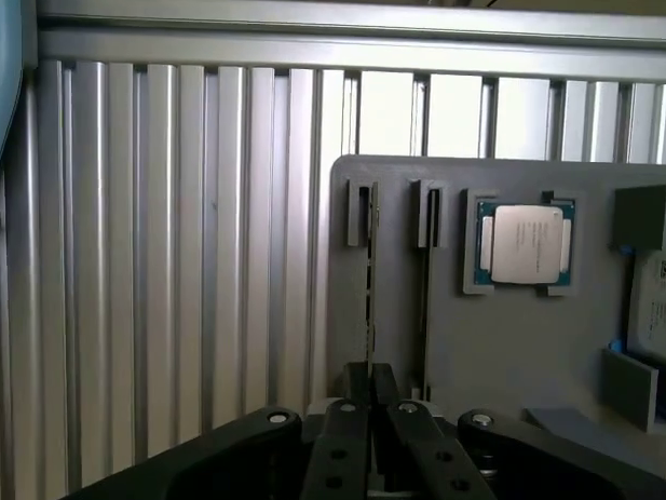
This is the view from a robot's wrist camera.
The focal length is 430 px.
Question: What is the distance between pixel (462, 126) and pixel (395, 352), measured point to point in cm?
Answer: approximately 13.5 cm

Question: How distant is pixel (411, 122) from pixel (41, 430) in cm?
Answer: approximately 28.4 cm

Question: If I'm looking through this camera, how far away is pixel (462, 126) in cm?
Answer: approximately 24.4 cm

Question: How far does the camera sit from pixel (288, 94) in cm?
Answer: approximately 24.3 cm

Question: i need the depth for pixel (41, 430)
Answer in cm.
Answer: approximately 24.9 cm

